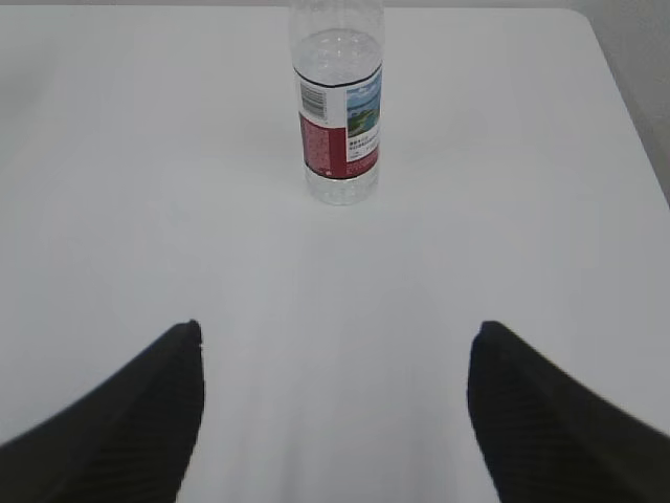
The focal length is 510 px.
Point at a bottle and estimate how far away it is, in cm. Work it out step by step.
Pixel: (337, 104)
Edge pixels: (298, 102), (381, 102)
Apparent size = 381 − 298 = 83 px
Actual size ≈ 5.8 cm
Distance = focal length × actual size / apparent size = 510 × 5.8 / 83 = 35.6 cm
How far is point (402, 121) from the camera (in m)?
0.492
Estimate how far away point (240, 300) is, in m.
0.378
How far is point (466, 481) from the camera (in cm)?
30.2
